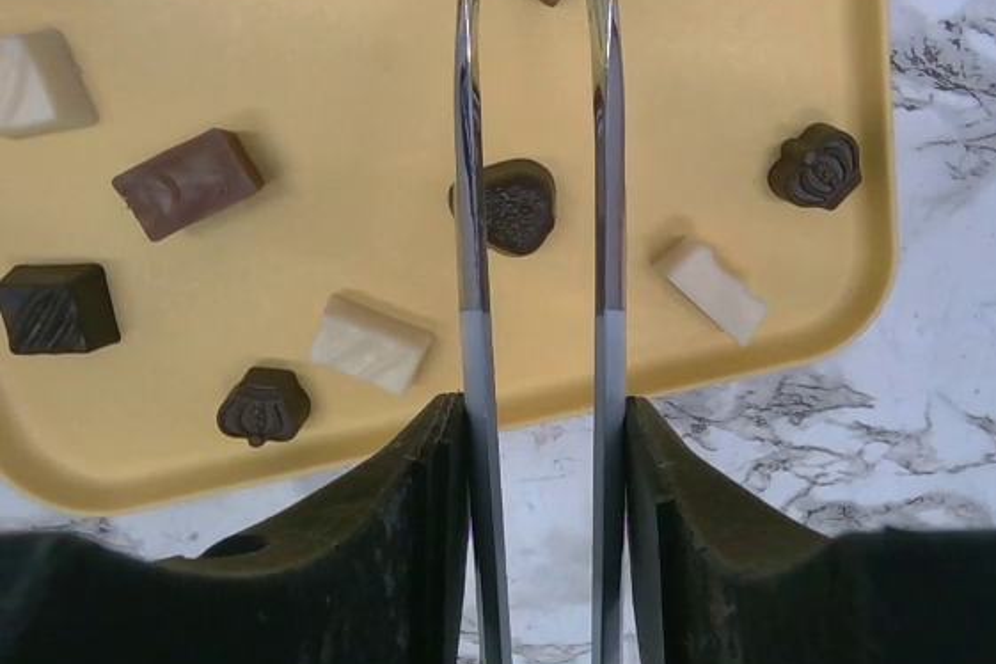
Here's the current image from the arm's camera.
> If the photo were flipped horizontally, which side would the yellow tray at (277, 16) be on, right or left?
right
> If each half of the frame held a separate inventory, which half's inventory, right or left, would contain the yellow tray at (277, 16)?
left
